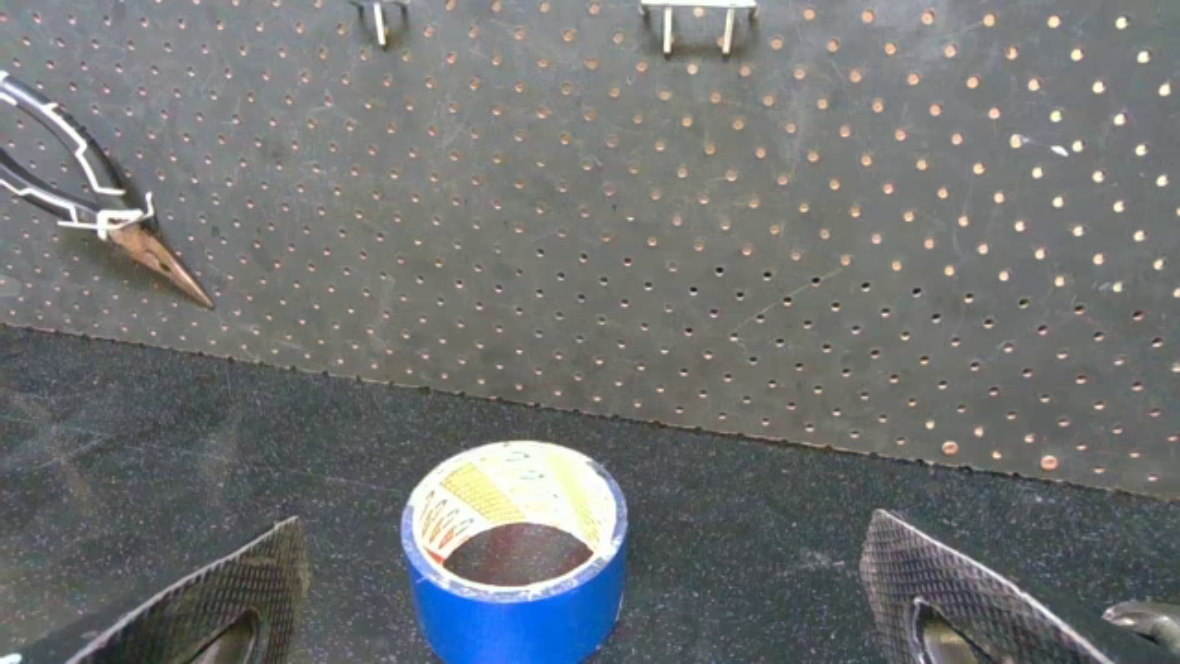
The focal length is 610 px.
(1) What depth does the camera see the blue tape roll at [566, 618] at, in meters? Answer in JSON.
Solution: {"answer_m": 0.226}
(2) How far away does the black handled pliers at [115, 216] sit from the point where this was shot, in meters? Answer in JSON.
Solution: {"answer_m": 0.380}
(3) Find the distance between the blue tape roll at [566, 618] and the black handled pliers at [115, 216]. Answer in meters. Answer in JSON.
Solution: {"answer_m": 0.376}
